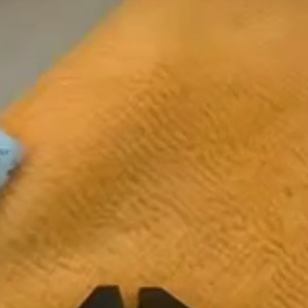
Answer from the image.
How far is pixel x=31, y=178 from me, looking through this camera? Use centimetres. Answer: 11.0 cm.
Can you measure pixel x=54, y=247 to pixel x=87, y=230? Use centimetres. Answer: 0.7 cm.
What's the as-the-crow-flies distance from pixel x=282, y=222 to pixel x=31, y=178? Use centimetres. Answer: 4.6 cm.
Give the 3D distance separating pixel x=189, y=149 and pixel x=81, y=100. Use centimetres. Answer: 2.2 cm.
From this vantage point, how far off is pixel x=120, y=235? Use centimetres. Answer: 11.0 cm.
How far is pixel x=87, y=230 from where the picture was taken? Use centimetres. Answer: 10.9 cm.
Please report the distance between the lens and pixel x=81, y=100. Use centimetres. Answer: 11.8 cm.
